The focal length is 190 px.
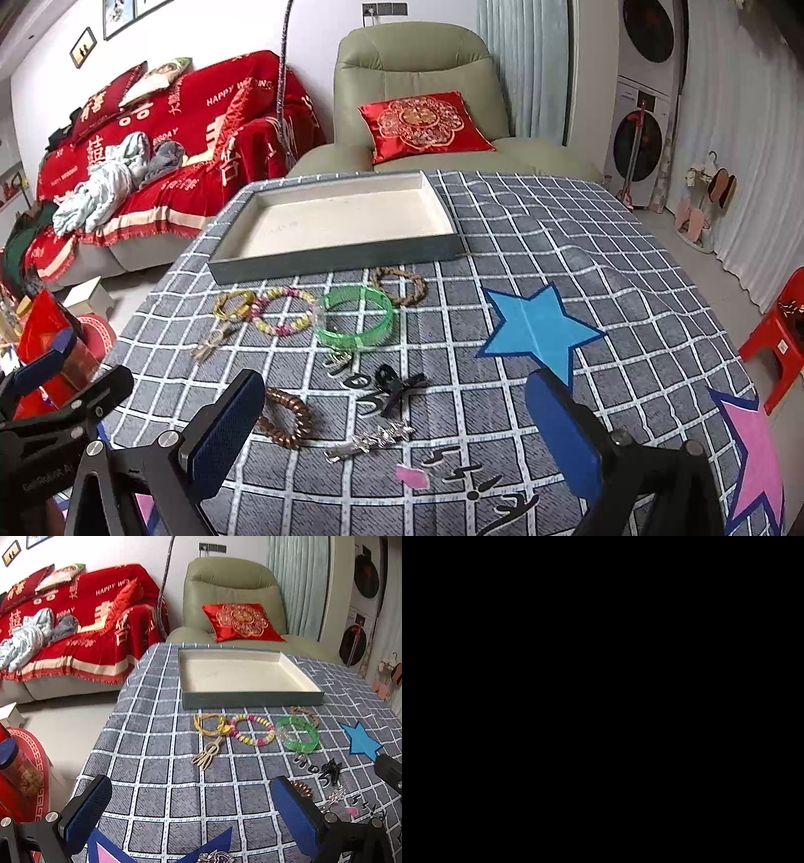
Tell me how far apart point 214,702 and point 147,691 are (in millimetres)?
134

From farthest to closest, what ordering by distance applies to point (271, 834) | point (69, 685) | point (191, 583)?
point (191, 583) > point (69, 685) > point (271, 834)

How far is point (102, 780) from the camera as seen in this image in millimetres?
86

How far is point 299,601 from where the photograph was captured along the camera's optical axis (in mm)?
1164

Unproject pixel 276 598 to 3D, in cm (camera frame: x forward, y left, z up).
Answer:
(125.8, -58.8, 80.5)

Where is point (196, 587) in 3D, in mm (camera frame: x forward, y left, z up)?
(1185, 21, 796)

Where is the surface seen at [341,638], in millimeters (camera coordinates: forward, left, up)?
(1189, -1149, 533)

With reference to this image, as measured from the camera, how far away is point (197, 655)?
477mm

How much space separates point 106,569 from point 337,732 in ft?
5.92

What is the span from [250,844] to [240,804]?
4.8cm

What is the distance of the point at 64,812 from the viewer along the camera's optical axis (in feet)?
0.18

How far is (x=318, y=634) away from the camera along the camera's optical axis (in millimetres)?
1162

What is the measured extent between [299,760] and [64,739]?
1196mm

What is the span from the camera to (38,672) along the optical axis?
86.1cm

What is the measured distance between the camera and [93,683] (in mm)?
1007

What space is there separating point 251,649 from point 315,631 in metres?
1.04

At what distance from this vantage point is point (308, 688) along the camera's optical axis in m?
0.39

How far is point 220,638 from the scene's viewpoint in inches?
38.96

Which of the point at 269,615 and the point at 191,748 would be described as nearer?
the point at 191,748

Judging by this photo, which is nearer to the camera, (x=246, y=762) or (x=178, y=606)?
(x=246, y=762)

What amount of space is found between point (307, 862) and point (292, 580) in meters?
1.65

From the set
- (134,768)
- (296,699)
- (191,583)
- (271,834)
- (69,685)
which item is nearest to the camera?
(271,834)

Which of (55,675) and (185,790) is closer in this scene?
(185,790)
